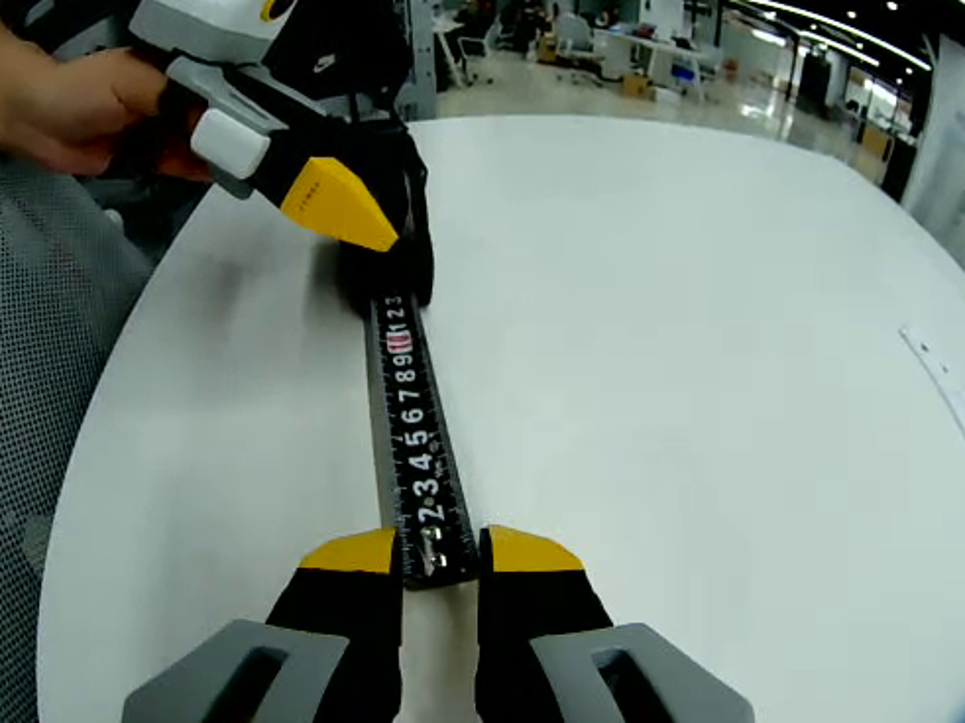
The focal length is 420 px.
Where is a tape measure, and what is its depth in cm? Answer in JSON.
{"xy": [419, 474], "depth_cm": 12.2}
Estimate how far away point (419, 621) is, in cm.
11.2
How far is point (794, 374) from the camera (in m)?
0.179
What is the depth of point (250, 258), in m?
0.285
